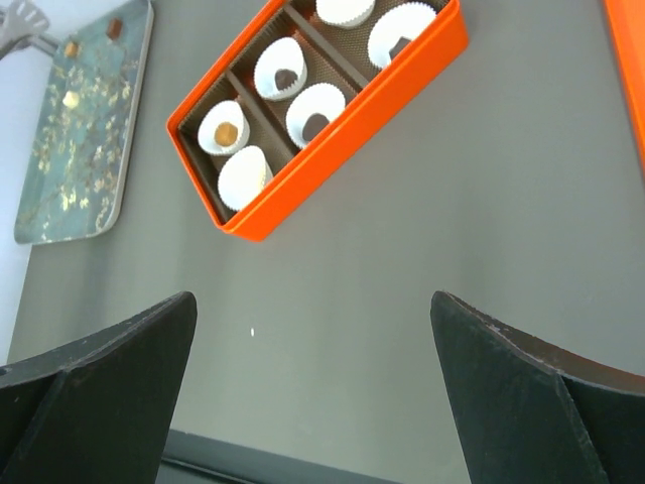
The surface at 361,47 — depth? Answer: 0.431 m.
Say the depth of the surface at 450,59. Answer: 0.389 m.
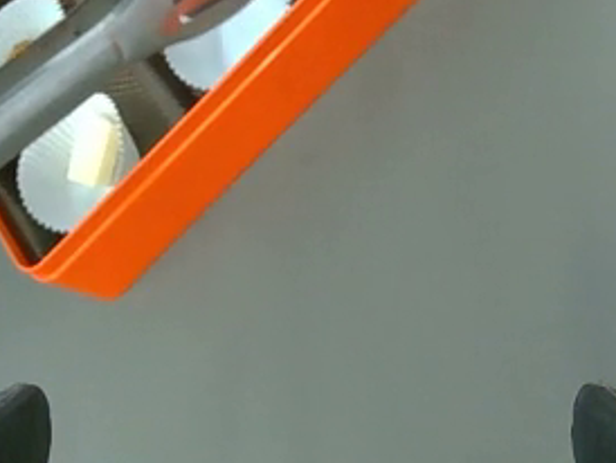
The surface at 277,315 — depth? Answer: 0.428 m.
Say the depth of the surface at 511,309. Answer: 0.378 m.
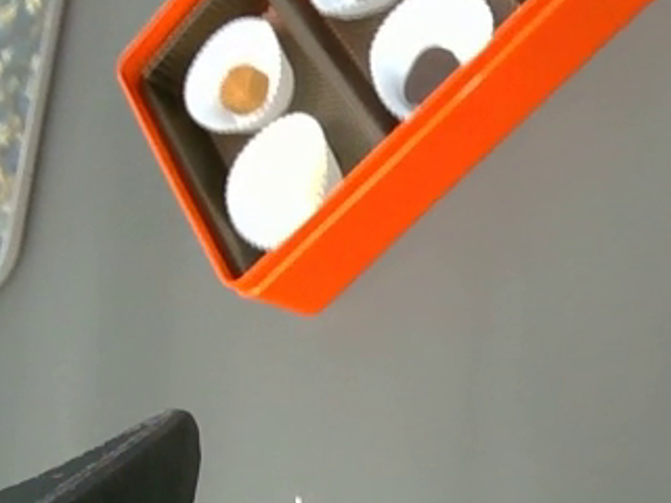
The surface at 323,392 — depth? Answer: 0.445 m.
Say the depth of the surface at 521,411. Answer: 0.373 m.
